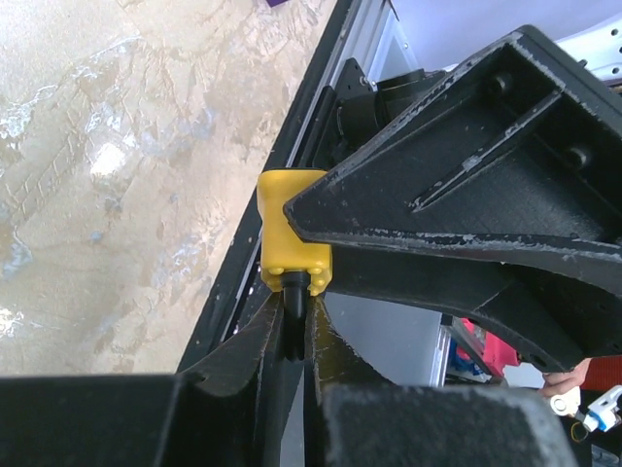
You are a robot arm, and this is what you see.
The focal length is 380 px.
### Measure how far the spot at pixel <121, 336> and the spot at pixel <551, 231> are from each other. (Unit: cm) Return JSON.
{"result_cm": 27.8}

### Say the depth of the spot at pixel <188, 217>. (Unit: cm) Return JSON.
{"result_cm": 32.2}

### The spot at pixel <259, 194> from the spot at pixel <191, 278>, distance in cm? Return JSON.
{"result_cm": 21.9}

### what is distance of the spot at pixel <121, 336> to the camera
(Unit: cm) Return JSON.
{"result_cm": 27.4}

